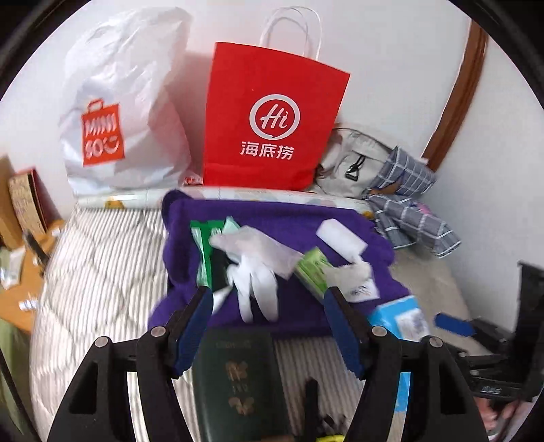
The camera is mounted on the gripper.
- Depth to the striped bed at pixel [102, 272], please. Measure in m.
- Around 0.228 m.
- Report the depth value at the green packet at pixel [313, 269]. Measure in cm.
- Around 28.1 cm.
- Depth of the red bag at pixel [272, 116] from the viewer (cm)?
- Around 30.3 cm.
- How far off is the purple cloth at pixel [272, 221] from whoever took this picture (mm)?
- Around 351 mm.
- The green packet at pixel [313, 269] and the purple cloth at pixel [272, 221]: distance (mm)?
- Around 113 mm.
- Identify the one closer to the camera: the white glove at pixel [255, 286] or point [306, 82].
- The white glove at pixel [255, 286].
